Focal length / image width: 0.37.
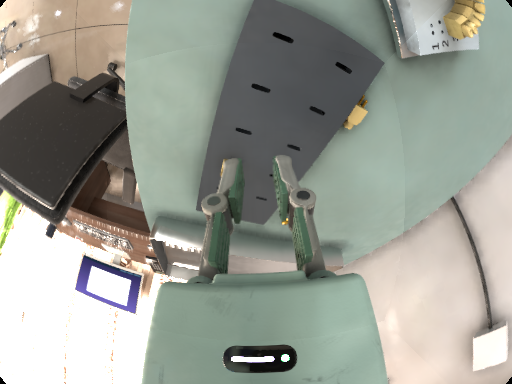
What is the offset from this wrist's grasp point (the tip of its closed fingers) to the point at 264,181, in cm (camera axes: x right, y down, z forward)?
(0.8, -0.5, 8.5)

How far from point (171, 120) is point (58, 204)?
1.163ft

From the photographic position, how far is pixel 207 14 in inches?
3.83

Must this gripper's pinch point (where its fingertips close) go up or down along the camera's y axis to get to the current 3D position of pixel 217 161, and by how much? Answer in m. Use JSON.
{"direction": "up", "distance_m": 0.025}

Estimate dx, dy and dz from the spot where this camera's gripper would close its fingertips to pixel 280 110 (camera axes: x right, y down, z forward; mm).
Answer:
(19, -61, 14)

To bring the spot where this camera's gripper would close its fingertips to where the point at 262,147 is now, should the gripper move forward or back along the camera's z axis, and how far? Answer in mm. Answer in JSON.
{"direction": "forward", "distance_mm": 46}

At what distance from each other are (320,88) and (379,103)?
0.07 metres

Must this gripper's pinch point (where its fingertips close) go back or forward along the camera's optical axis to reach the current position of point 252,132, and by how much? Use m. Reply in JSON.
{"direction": "forward", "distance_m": 0.033}

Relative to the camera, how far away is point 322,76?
0.403 feet

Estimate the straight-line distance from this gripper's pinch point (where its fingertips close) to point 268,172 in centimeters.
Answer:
7.6

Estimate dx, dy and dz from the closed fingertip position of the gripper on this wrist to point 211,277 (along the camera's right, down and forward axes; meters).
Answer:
(-0.022, 0.046, -0.059)

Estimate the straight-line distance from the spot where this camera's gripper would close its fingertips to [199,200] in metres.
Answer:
0.14

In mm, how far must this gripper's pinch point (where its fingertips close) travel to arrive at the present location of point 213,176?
96

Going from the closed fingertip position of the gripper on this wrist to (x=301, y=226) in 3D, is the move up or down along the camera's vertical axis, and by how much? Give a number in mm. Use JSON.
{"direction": "down", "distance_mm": 24}

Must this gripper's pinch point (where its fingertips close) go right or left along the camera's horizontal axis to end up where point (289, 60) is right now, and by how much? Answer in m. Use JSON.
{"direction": "right", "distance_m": 0.023}

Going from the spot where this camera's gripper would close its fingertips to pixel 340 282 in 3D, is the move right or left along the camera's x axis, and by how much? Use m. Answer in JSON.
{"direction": "right", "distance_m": 0.024}

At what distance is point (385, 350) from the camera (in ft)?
1.00

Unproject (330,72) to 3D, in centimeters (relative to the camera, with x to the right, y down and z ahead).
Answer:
(5.8, -9.2, 11.9)

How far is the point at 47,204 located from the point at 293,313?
1.507 ft

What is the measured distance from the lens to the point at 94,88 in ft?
1.33
